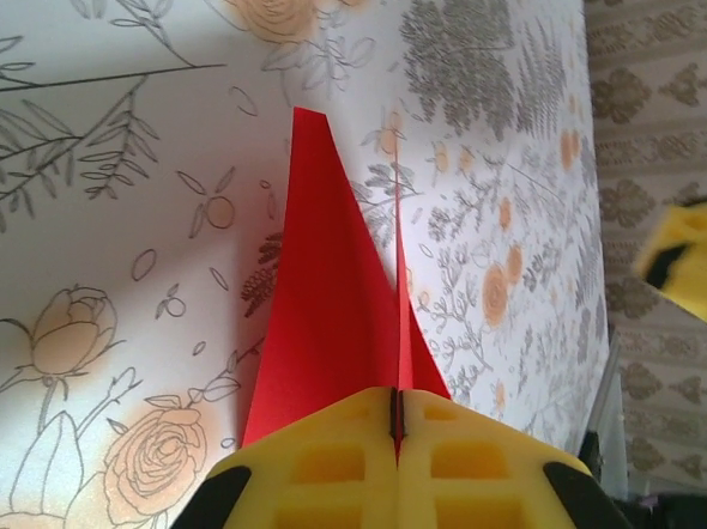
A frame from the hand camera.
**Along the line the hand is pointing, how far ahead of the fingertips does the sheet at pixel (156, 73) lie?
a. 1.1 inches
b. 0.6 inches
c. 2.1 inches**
c. 2.1 inches

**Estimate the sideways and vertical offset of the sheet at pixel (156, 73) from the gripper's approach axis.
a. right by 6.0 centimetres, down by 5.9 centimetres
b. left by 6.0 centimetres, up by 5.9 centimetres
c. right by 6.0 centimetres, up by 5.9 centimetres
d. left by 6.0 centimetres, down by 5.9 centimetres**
b. left by 6.0 centimetres, up by 5.9 centimetres

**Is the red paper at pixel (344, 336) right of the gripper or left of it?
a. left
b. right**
a. left

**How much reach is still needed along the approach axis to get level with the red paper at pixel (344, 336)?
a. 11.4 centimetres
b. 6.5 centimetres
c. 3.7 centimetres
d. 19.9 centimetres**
b. 6.5 centimetres

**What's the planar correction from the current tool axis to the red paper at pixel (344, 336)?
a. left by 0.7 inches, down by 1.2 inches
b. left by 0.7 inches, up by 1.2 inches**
a. left by 0.7 inches, down by 1.2 inches

